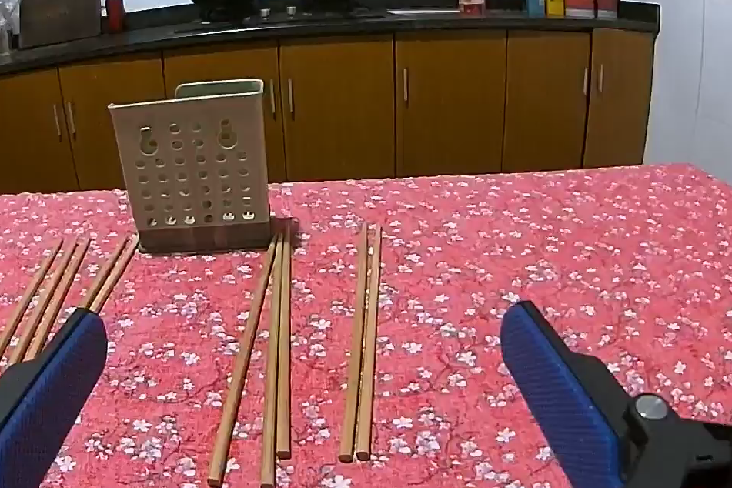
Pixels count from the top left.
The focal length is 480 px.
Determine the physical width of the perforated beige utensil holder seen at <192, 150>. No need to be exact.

~13 cm

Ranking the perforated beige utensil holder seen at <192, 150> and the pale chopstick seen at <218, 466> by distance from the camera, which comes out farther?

the perforated beige utensil holder

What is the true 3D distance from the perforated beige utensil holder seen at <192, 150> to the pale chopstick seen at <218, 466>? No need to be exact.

~26 cm

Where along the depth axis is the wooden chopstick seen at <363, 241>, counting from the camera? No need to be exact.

~42 cm

